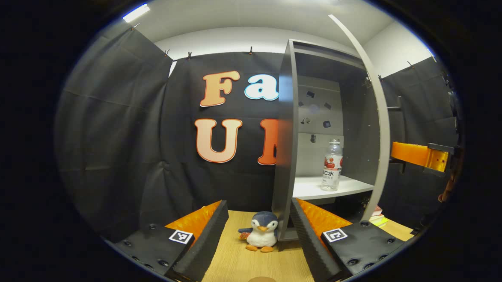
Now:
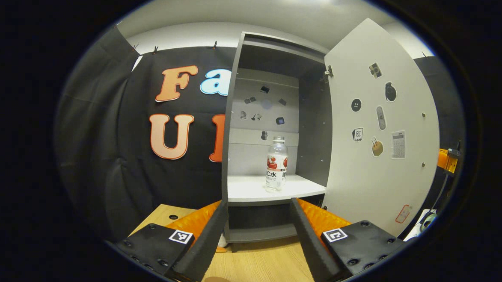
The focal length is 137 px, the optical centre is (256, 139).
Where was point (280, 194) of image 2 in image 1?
[333, 192]
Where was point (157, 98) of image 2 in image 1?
[201, 104]
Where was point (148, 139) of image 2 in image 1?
[193, 143]
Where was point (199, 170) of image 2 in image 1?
[247, 172]
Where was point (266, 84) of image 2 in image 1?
[311, 89]
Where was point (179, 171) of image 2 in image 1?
[225, 173]
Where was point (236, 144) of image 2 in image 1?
hidden
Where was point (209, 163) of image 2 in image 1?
[257, 165]
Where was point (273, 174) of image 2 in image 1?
[331, 174]
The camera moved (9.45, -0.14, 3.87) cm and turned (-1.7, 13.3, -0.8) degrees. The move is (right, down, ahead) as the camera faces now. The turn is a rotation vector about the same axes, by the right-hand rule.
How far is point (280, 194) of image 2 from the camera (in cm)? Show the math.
Same point in image 1: (333, 192)
Lens distortion: too large to triangulate
Depth ~ 39.0 cm
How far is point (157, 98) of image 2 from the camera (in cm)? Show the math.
Same point in image 1: (201, 104)
Lens distortion: too large to triangulate
Depth ~ 67.7 cm
